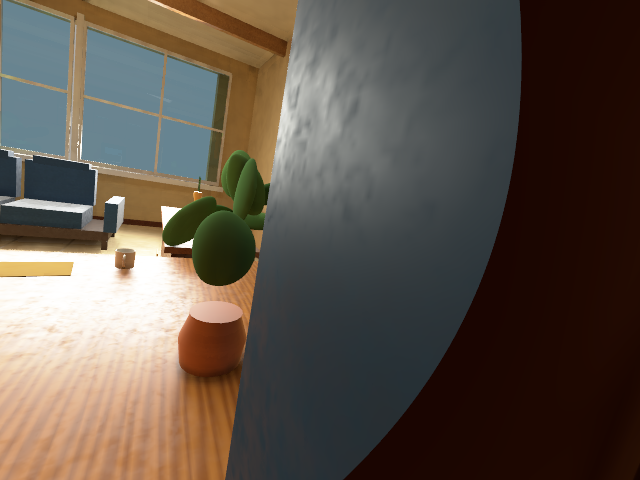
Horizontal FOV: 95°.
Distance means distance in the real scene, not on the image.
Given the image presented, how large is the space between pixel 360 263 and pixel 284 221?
16.1cm

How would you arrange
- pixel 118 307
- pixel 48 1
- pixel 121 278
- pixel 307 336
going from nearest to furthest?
pixel 307 336 < pixel 118 307 < pixel 121 278 < pixel 48 1

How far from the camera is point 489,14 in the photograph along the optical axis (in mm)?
150

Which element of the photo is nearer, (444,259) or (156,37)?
(444,259)

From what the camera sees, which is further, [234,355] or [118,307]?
[118,307]

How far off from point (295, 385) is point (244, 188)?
175.4cm

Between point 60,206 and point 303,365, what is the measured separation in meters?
5.70

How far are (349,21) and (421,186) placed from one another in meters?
0.19

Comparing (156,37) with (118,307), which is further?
(156,37)

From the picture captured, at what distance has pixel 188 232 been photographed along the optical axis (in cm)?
213.3

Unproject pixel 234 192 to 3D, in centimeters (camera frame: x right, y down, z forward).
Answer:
(-62.1, -34.5, 212.1)

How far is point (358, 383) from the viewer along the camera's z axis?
0.22 meters

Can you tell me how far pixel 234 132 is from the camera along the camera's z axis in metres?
7.00

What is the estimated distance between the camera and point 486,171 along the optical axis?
0.475 ft

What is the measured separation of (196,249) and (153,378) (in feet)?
1.20

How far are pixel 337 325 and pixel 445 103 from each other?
17.9 centimetres

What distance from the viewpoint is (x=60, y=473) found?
0.52m

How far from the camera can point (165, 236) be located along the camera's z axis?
2.08m

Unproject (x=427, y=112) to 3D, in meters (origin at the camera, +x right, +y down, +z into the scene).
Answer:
(0.066, -0.079, 0.180)

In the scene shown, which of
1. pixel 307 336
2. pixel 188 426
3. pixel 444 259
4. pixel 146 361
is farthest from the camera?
pixel 146 361

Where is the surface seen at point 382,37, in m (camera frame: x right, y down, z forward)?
(0.048, -0.155, 0.224)

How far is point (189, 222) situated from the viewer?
208.4 centimetres

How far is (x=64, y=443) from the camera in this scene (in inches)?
22.54
